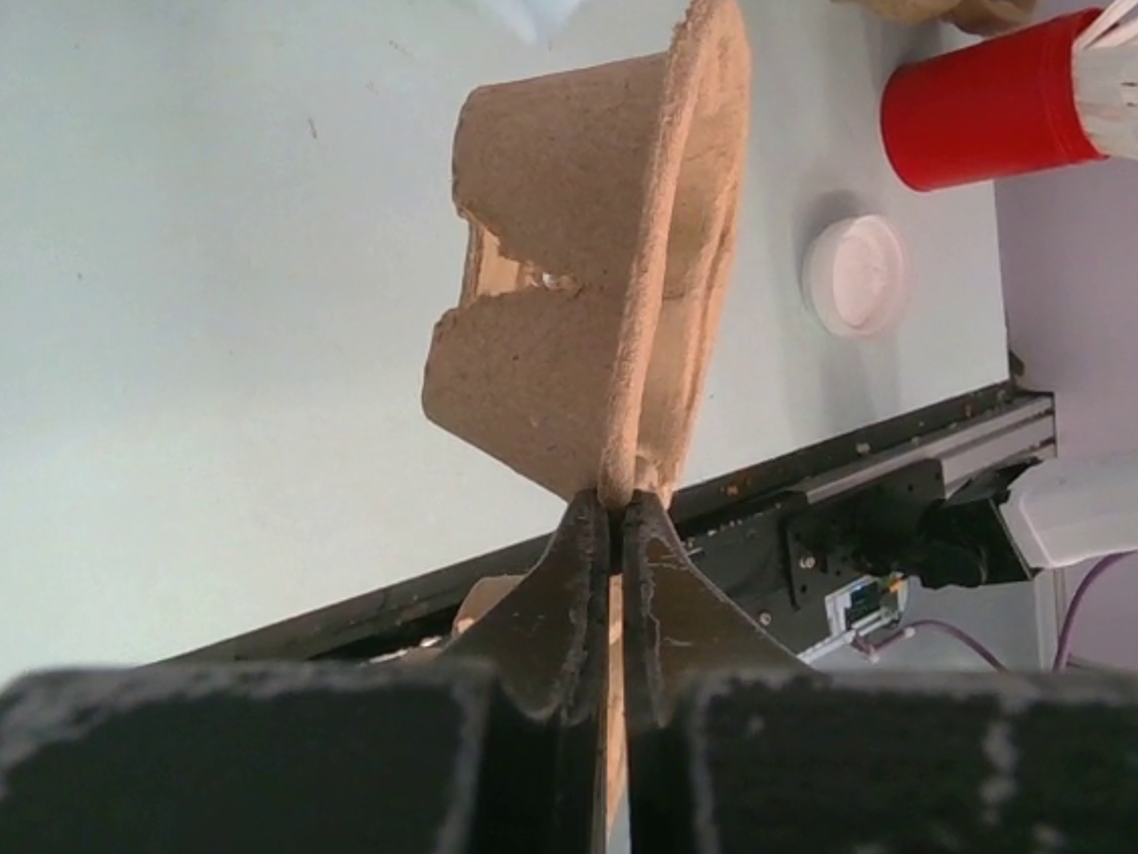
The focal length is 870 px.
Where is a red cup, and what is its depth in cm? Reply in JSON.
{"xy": [977, 110], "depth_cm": 64.1}
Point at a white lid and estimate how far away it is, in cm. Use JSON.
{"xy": [858, 255], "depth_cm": 64.5}
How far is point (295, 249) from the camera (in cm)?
42.5
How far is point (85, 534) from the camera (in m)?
0.375
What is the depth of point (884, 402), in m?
0.718
